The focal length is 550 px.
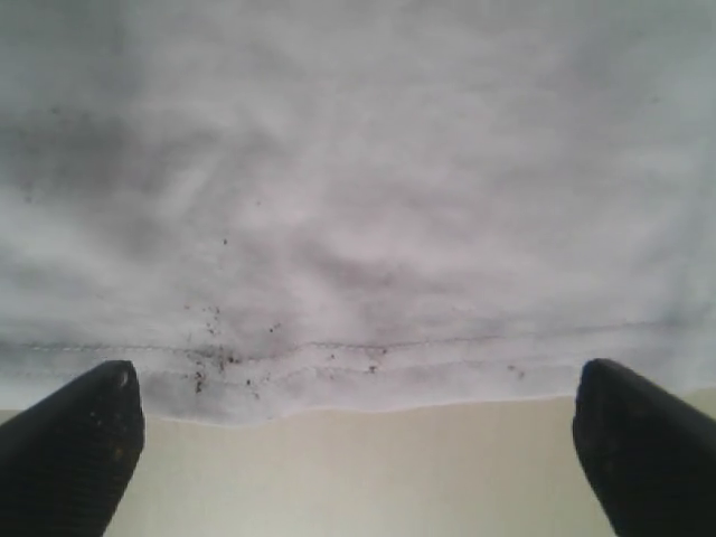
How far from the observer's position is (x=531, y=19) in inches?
5.14

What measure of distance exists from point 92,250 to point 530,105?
11.4 cm

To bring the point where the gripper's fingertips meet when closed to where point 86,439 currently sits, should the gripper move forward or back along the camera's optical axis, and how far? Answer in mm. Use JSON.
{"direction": "back", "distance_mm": 23}

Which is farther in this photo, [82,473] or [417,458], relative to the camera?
[417,458]

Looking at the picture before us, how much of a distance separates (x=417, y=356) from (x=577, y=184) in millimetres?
63

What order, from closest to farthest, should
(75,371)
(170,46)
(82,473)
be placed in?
(82,473) → (170,46) → (75,371)

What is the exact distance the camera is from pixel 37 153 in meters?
0.129

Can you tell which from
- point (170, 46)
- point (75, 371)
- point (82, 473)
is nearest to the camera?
point (82, 473)

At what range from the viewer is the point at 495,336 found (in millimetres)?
155

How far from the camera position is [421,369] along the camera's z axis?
0.156 metres

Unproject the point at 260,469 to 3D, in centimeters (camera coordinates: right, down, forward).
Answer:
(-2.8, 6.5, 16.3)

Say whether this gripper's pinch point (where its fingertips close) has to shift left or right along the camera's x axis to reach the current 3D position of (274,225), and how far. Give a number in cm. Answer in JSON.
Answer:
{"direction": "left", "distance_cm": 2.2}

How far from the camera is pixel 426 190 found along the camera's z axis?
141 millimetres

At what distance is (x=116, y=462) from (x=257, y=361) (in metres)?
0.047

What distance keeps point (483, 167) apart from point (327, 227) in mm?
43

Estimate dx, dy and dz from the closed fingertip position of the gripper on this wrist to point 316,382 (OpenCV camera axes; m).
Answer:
(-0.013, 0.004, 0.034)

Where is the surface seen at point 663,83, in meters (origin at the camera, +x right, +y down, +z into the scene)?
(0.076, -0.041, 0.138)

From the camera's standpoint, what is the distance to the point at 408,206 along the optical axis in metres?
0.142

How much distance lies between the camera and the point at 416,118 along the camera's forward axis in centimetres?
13.5

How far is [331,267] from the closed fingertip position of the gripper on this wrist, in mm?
39

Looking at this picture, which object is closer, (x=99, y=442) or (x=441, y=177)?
(x=99, y=442)

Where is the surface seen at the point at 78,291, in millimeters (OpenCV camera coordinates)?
(-70, 11, 141)

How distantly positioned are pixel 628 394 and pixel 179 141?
0.109 metres

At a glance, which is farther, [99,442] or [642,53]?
[642,53]

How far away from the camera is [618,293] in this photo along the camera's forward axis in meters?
0.155

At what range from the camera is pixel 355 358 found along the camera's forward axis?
153 mm
